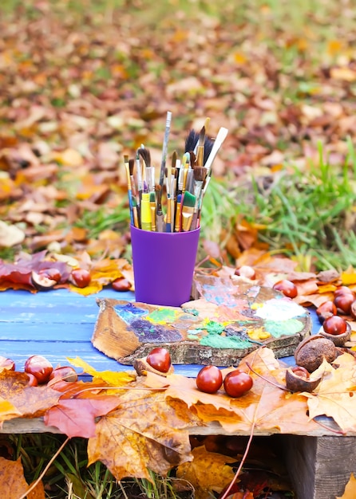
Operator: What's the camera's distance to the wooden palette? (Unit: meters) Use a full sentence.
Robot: Seen from the camera, the wooden palette lies at a depth of 1.30 m.
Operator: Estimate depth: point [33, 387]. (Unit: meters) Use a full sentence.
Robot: Relative to the camera, point [33, 387] sits at a depth of 1.16 m.
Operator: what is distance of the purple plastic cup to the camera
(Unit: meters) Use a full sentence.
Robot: The purple plastic cup lies at roughly 1.33 m from the camera.
